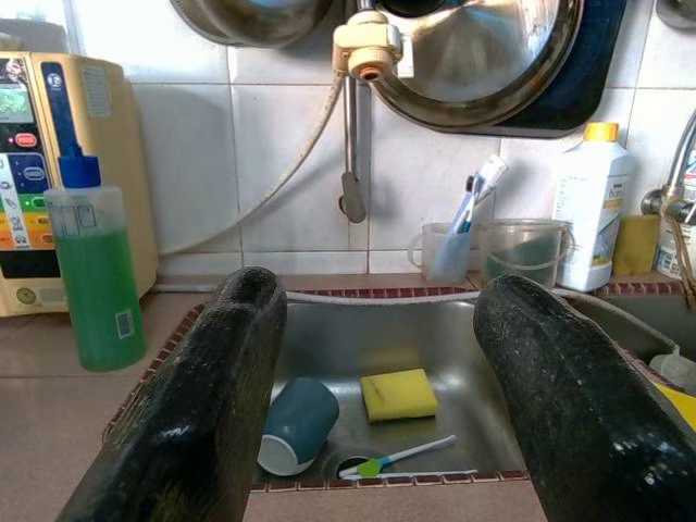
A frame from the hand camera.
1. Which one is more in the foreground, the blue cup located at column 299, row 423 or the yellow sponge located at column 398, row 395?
the blue cup
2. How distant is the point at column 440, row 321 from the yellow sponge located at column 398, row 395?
around 117 millimeters
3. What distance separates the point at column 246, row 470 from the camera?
around 72 millimeters
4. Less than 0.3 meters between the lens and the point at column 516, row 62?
no
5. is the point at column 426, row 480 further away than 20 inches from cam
no
